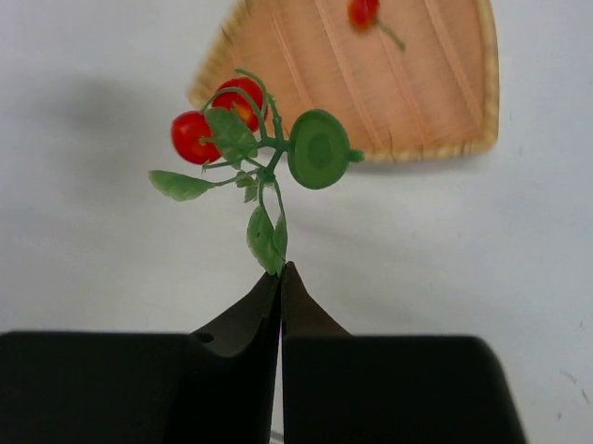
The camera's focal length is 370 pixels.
**Question:** What's the camera's distance to the thin stem at pixel [392, 35]? Report lengths in centimeters.
**Answer:** 29.2 centimetres

**Question:** Which sits further from the lens, the point at [538, 90] or the point at [237, 159]?
**Answer:** the point at [538, 90]

**Question:** Can you tell how far the point at [182, 10] is from the camera? Report lengths in centimeters.
**Answer:** 34.0 centimetres

**Question:** What distance is the point at [349, 310] from the camera at? Report lengths in centimeters.
**Answer:** 33.7 centimetres

